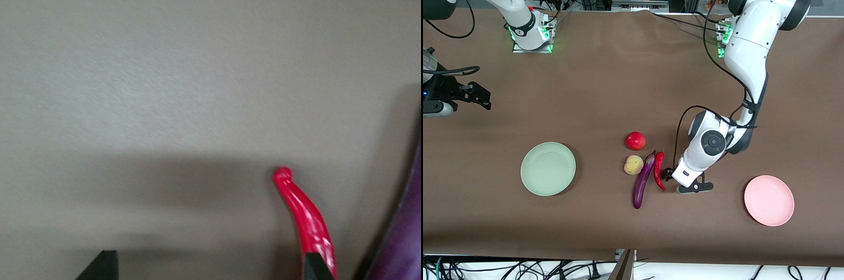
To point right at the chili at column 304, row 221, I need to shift 5.5 cm to the right and 0.9 cm up.
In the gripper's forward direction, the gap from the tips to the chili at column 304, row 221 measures 3.1 cm.
